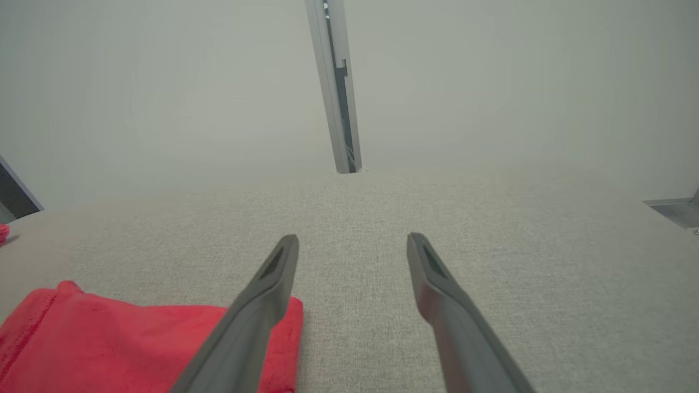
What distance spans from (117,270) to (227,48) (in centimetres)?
52.1

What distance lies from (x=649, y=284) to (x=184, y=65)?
82.3 centimetres

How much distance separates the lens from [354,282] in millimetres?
217

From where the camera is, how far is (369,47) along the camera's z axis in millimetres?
570

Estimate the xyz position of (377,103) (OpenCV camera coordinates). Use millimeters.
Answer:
(68, -272, 633)

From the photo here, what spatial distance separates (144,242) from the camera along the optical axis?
12.18 inches

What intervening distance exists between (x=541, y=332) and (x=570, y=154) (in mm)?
697

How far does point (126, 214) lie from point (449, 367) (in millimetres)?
482

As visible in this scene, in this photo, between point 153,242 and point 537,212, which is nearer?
point 537,212

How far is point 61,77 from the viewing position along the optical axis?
60.9cm

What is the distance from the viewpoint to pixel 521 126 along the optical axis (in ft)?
2.08

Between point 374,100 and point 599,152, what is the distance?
0.58 metres

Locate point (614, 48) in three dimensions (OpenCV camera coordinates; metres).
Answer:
(0.557, -0.358, 0.530)

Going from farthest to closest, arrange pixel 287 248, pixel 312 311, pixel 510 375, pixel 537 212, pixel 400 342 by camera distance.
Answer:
pixel 537 212 > pixel 312 311 > pixel 400 342 > pixel 287 248 > pixel 510 375

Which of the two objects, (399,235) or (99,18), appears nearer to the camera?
(399,235)

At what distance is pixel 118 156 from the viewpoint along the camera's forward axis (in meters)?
0.72

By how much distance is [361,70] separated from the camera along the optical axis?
596 mm

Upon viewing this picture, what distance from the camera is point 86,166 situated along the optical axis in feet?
2.43

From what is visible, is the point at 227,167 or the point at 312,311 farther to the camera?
the point at 227,167

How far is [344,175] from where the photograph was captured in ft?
1.37

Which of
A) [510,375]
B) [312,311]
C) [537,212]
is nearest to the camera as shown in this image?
[510,375]

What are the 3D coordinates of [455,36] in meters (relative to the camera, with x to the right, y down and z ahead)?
(0.221, -0.376, 0.546)

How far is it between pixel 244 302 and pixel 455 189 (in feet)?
1.00
